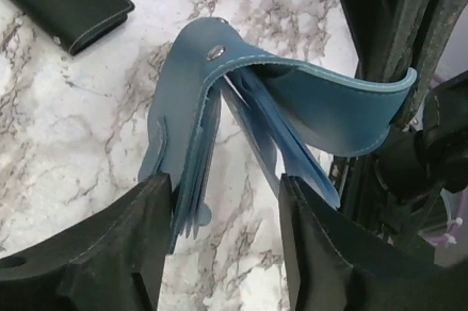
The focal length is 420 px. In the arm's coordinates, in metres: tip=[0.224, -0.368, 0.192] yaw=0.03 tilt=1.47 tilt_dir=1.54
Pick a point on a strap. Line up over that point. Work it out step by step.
Strap: at (290, 105)
Spot straight below the gripper: (104, 286)
Gap right in the image ≈ 0.012 m
Gap up in the image ≈ 0.023 m
Image right, in the arm's axes = (cos(yaw), sin(yaw)) = (cos(0.03), sin(0.03)) = (1.000, 0.030)
Image up, in the arm's axes = (-sin(yaw), cos(yaw)) = (-0.030, 1.000)
Move = gap right × image right + gap up × image up = 0.012 × (1.000, 0.030) + 0.023 × (-0.030, 1.000) = (0.011, 0.023) m
Goal = tip + move = (0.224, -0.368) + (0.011, 0.023) = (0.235, -0.345) m
Distance to move = √(0.011² + 0.023²) = 0.025 m
Already lined up (within 0.02 m)? 0.025 ≥ 0.02, so no
